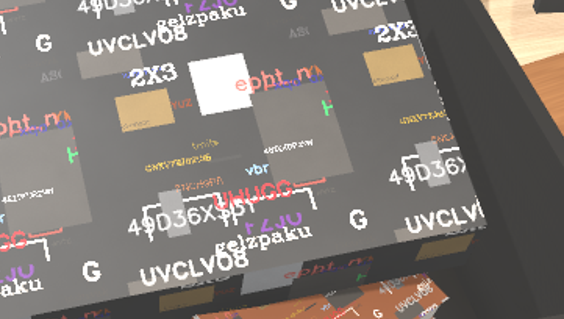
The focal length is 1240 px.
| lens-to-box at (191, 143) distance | 70 cm |
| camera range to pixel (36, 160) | 68 cm |
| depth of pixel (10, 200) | 67 cm |
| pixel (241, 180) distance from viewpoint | 69 cm |
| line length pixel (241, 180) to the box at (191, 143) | 4 cm |
